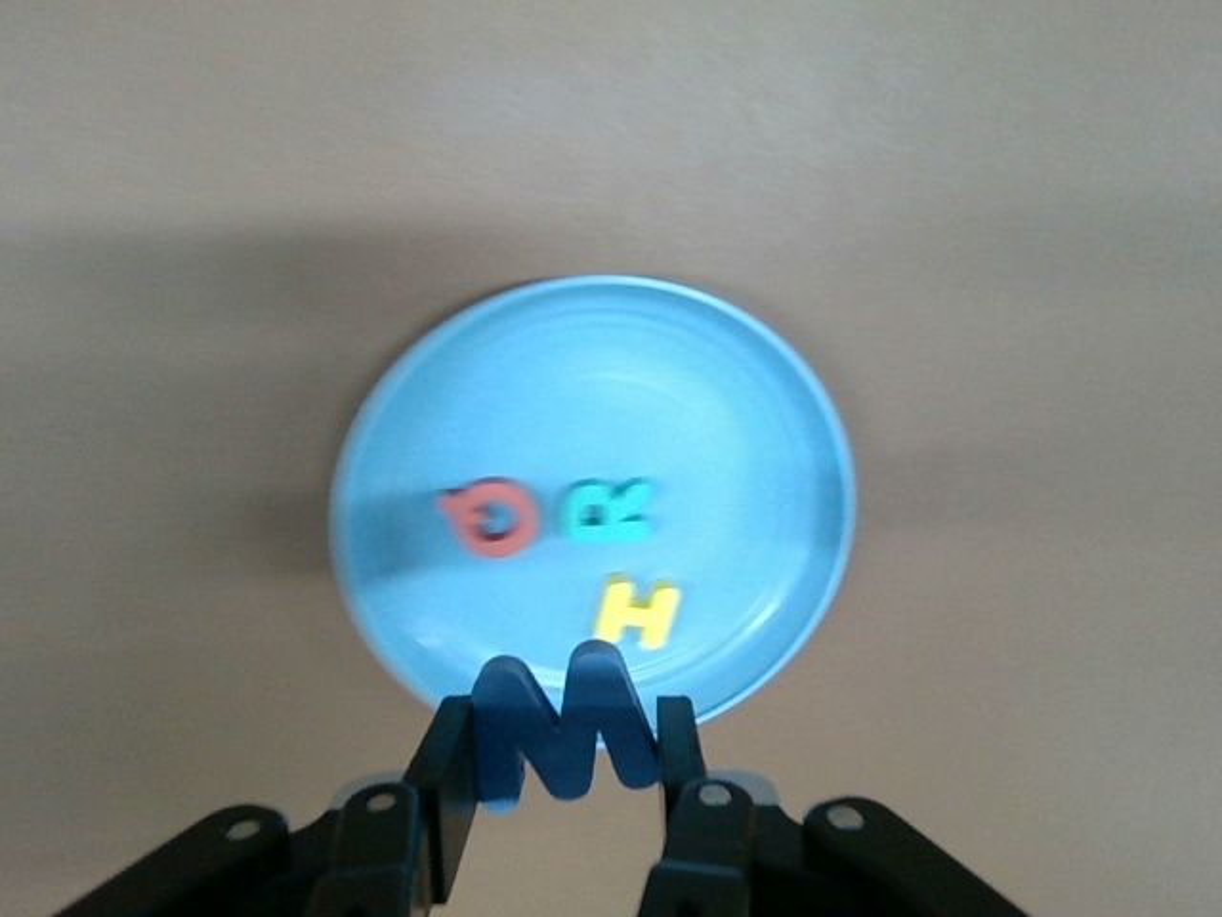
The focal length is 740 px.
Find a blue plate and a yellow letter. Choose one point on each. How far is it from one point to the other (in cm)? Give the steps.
Blue plate: at (600, 457), depth ≈ 29.1 cm
Yellow letter: at (621, 612), depth ≈ 31.1 cm
Gap across the image ≈ 6.5 cm
Depth gap = 31.1 − 29.1 = 2.0 cm
Distance = √(gap across the image² + depth gap²) = √(6.5² + 2.0²) = 6.8 cm
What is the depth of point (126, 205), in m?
0.248
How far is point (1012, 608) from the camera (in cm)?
34.7
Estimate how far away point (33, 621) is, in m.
0.295
